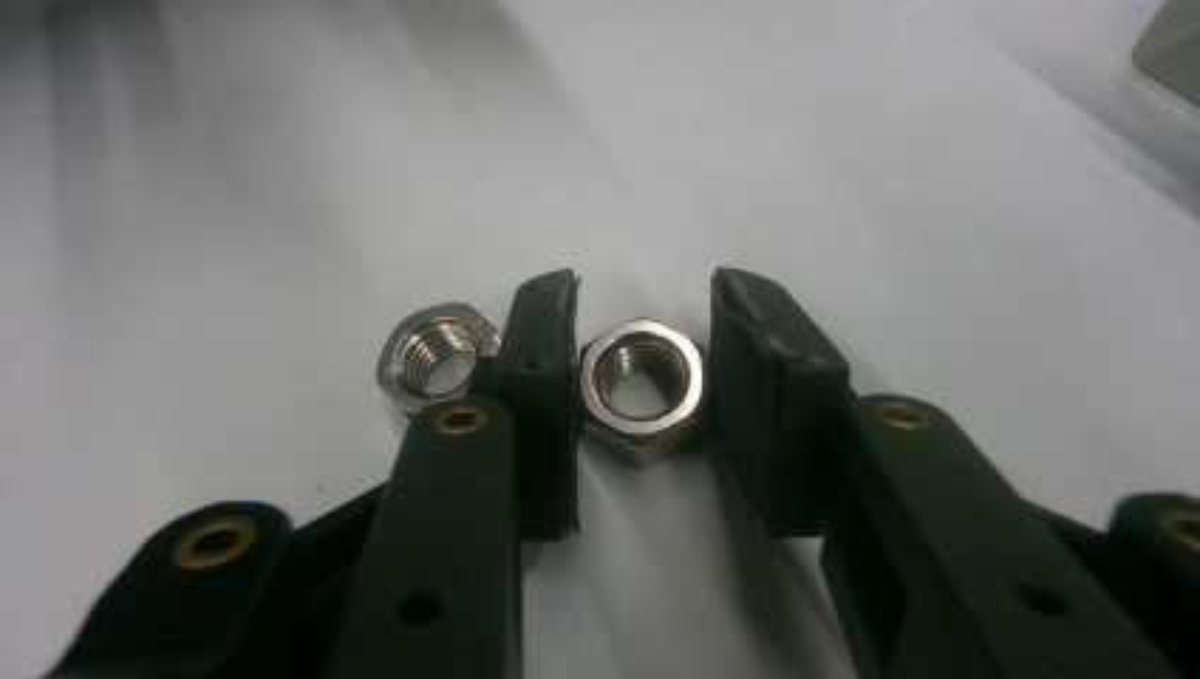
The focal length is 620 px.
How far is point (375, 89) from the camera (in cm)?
16.0
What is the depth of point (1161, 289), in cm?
10.7
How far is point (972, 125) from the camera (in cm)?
12.9
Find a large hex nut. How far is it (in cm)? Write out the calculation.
Pixel: (638, 346)
Edge pixels: (642, 321), (642, 465)
Size in pixels = 465 - 321 = 144 px
Physical size: about 2.3 cm
Distance = focal length * physical size / size in pixels = 620 * 2.3 / 144 = 9.9 cm
